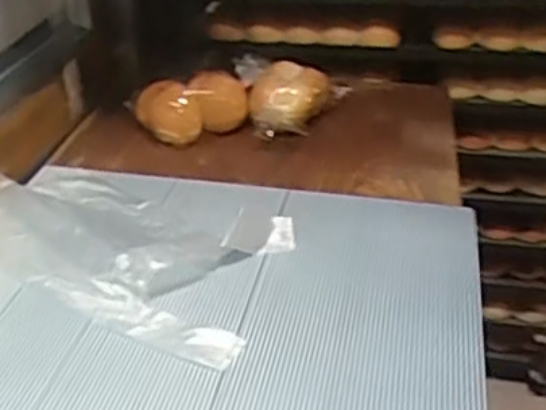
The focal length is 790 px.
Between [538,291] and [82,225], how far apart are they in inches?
42.46

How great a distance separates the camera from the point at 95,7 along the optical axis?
1409mm

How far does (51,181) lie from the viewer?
3.635 feet

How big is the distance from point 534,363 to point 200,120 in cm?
97.2

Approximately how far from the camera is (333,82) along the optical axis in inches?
53.91

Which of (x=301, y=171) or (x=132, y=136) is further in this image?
(x=132, y=136)

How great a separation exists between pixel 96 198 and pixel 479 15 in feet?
2.721

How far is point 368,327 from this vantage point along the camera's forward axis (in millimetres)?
842

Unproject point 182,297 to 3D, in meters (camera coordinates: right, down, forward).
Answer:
(-0.099, 0.101, 0.860)

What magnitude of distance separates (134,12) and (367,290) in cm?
83.5

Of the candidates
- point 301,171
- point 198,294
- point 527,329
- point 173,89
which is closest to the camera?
point 198,294

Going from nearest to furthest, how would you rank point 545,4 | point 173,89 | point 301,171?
point 301,171 → point 173,89 → point 545,4

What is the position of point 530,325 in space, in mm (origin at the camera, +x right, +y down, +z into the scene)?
(548, 258, 1717)

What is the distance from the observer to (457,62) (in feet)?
5.074

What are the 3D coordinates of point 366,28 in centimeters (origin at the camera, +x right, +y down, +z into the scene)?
(18.6, -35.3, 160.3)

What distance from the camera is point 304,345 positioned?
0.807 meters

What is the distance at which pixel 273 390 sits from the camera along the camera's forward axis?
753 millimetres

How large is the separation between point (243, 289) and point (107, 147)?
56.3 centimetres

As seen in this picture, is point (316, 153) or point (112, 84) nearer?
point (316, 153)

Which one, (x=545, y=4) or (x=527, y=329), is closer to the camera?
(x=545, y=4)

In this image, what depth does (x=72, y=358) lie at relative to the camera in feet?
2.631

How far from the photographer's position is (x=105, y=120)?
53.83 inches

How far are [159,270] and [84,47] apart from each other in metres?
0.659
